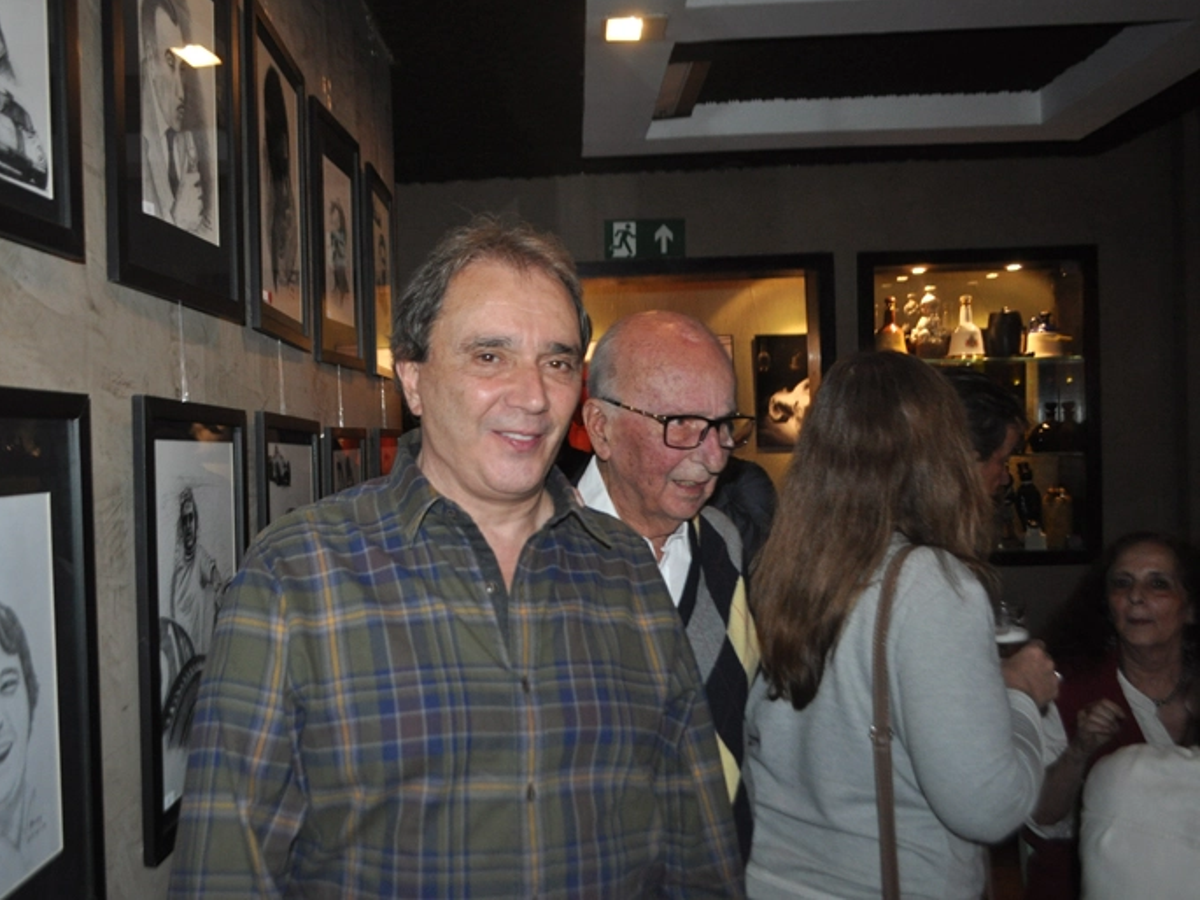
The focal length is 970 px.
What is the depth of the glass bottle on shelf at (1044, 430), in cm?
563.3
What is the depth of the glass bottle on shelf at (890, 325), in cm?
559.0
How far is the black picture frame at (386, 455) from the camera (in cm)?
333.5
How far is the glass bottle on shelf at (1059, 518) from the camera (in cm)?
558.6
